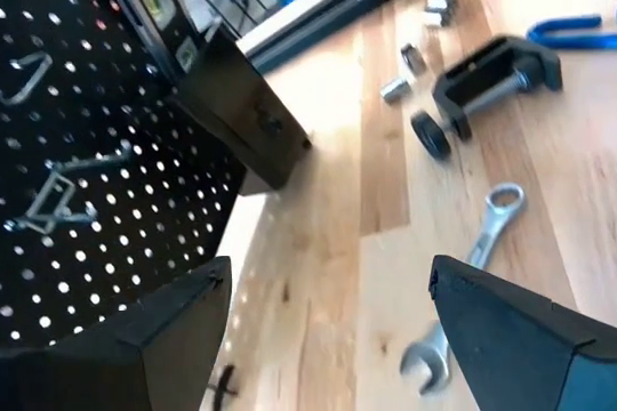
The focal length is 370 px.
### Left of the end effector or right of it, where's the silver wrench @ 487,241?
right

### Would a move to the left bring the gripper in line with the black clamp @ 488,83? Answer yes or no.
no

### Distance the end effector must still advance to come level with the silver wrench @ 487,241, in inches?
5 in

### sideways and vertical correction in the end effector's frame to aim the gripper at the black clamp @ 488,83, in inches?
right by 5 in / up by 2 in

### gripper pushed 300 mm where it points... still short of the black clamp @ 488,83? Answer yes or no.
no

